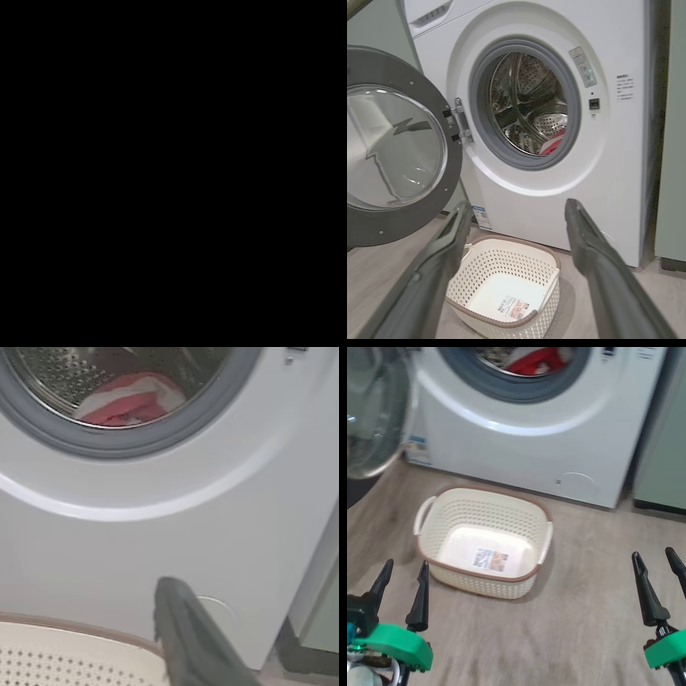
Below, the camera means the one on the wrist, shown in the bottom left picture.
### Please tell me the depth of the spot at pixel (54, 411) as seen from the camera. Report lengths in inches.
Somewhere near 25.7 in.

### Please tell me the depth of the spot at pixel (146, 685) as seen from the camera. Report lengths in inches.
Somewhere near 25.0 in.

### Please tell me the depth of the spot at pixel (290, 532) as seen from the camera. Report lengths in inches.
Somewhere near 27.4 in.

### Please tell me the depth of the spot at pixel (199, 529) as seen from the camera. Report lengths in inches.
Somewhere near 27.3 in.

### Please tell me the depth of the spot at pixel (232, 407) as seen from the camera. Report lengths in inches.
Somewhere near 24.9 in.

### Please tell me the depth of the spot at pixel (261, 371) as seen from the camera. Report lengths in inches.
Somewhere near 24.1 in.

